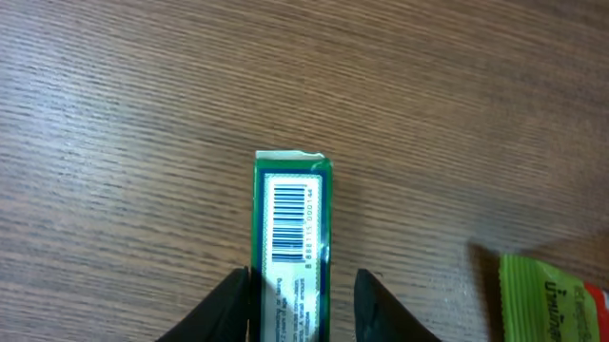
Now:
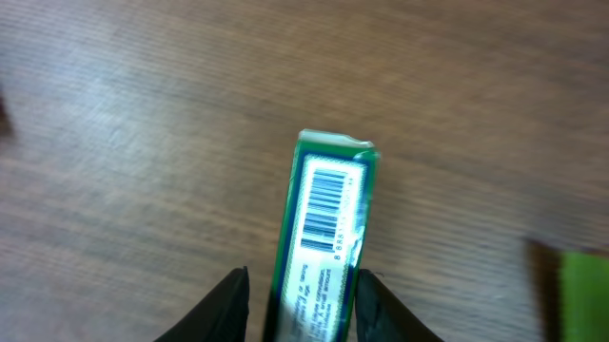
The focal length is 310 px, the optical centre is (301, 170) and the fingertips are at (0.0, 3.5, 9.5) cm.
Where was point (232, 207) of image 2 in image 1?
[188, 227]
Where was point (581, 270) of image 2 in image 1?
[515, 270]
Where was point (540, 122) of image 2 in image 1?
[475, 134]
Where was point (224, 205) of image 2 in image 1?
[179, 226]
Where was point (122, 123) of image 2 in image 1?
[73, 148]
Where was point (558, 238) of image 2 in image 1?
[495, 241]
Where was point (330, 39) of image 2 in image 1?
[280, 61]
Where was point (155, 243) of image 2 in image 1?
[109, 268]
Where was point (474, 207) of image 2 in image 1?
[420, 216]
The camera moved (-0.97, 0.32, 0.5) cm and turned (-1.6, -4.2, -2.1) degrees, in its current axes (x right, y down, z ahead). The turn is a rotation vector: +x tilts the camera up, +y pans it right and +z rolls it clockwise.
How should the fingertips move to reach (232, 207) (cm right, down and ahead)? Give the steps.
In image 1: (188, 227)
Lens distortion: small
Corrected for the turn = (188, 227) rotated by (1.6, 4.2, 2.1) degrees = (212, 213)
Shift in x = 212 - 232 = -20 px
Pixels from centre = 212 - 301 = -89 px
Depth = (focal length · move right - pixels from centre · move ahead) / shift = (310 · (-0.97) - (-89) · 0.5) / (-20) = (-300.7 - (-44.5)) / (-20) = -256.2 / (-20) = 12.8 cm
Right of the camera = (x - centre x) · depth / focal length = (232 - 301) · 12.8 / 310 = -2.8 cm
Down from the camera = (y - centre y) · depth / focal length = (207 - 170) · 12.8 / 310 = 1.5 cm
Offset = (right, down, depth) - fingertips = (-2.8, 1.5, 12.8) - (0.0, 3.5, 9.5) = (-2.8, -2.0, 3.3) cm
Would the fingertips close on that exact spot? no
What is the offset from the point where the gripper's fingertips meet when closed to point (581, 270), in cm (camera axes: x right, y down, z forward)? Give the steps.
In image 1: (515, 270)
Lens distortion: small
Corrected for the turn = (515, 270) rotated by (1.6, 4.2, 2.1) degrees = (544, 274)
Shift in x = 544 - 581 = -37 px
Pixels from centre = 544 - 301 = 243 px
Depth = (focal length · move right - pixels from centre · move ahead) / shift = (310 · (-0.97) - 243 · 0.5) / (-37) = (-300.7 - 121.5) / (-37) = -422.2 / (-37) = 11.4 cm
Right of the camera ≈ 10.5 cm
Down from the camera ≈ 3.7 cm
Offset = (right, down, depth) - fingertips = (10.5, 3.7, 11.4) - (0.0, 3.5, 9.5) = (10.5, 0.2, 1.9) cm
Would the fingertips close on that exact spot? no
